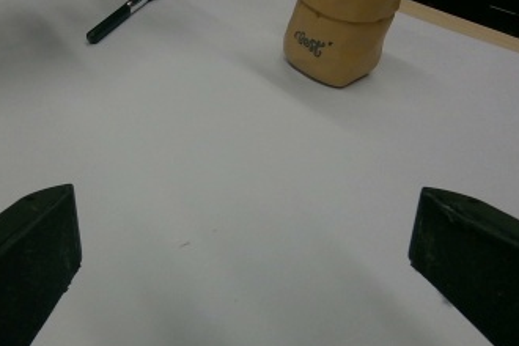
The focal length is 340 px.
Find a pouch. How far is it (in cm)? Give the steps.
Pixel: (338, 35)
Edges: (293, 13), (383, 42)
Apparent span = √((383 − 293)² + (42 − 13)²) = 95 px
Physical span ≈ 7.6 cm
Distance = focal length × physical span / apparent span = 340 × 7.6 / 95 = 27.2 cm
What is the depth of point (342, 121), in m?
0.264
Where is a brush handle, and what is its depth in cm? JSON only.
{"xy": [121, 14], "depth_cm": 37.9}
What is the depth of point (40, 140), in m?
0.249
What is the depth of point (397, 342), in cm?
15.5
